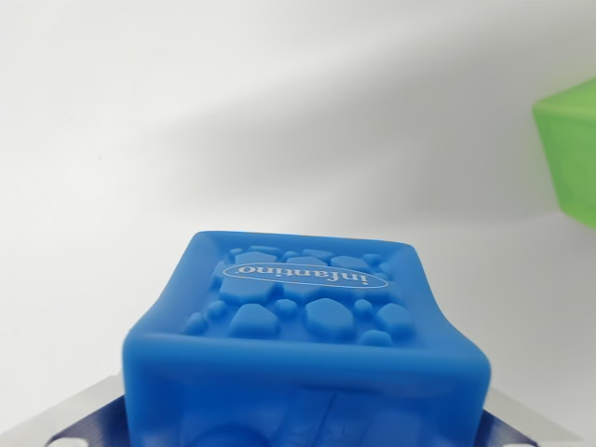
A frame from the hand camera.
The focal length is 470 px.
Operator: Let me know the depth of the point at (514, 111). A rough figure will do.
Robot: 8in
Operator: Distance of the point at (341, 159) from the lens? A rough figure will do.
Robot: 8in
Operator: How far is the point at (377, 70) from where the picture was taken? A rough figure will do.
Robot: 8in
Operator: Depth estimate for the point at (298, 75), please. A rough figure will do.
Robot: 8in
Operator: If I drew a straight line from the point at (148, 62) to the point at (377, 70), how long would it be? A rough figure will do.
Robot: 4in
